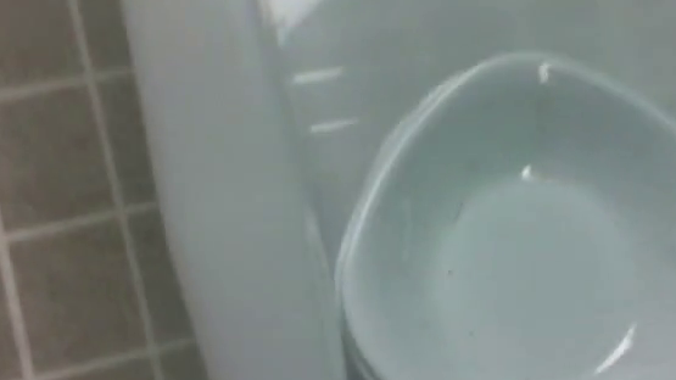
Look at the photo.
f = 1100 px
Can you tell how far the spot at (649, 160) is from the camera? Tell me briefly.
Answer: The spot at (649, 160) lies at roughly 33 cm from the camera.
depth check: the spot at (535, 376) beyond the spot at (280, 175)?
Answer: Yes.
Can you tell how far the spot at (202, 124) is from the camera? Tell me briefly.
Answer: From the viewpoint of this photo, the spot at (202, 124) is 21 cm away.
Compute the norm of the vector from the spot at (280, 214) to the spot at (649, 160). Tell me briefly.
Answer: The distance from the spot at (280, 214) to the spot at (649, 160) is 16 cm.
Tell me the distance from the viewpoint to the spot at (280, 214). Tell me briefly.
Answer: Measured from the camera, the spot at (280, 214) is 21 cm away.
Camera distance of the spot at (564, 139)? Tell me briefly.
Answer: Measured from the camera, the spot at (564, 139) is 34 cm away.
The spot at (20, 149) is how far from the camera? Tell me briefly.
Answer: The camera is separated from the spot at (20, 149) by 35 cm.
